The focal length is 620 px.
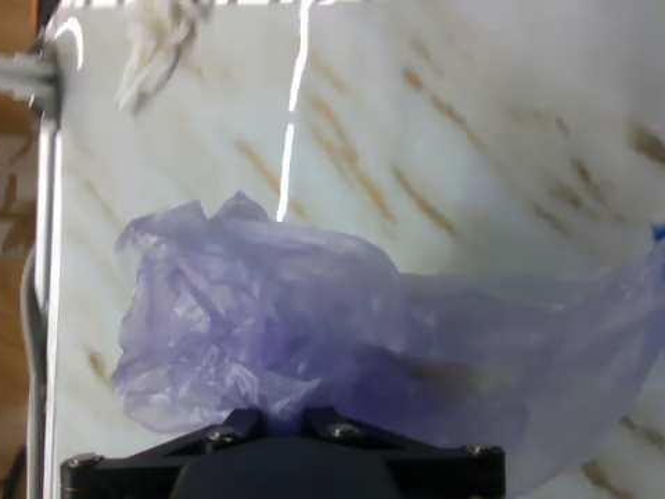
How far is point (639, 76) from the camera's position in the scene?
32.9 cm

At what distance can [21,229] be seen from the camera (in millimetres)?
1773

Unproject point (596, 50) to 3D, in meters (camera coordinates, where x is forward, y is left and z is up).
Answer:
(0.337, -0.137, 0.104)

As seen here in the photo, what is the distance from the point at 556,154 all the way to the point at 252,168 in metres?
0.197

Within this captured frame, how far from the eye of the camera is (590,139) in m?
0.343

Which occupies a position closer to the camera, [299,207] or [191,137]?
[299,207]

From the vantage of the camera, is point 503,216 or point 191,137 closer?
point 503,216

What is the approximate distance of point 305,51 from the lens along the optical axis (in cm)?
41.5

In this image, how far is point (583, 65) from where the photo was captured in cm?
34.0

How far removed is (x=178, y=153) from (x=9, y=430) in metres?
1.852

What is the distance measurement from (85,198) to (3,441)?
178.4 cm

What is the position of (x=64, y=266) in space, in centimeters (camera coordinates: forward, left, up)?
(56.5, 24.7, -1.6)

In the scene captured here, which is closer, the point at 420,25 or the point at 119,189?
the point at 420,25

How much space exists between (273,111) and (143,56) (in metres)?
0.139

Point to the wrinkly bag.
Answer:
(304, 333)

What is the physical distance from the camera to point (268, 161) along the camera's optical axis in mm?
429

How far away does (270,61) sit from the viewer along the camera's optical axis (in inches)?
16.76

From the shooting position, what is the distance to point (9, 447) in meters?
1.959
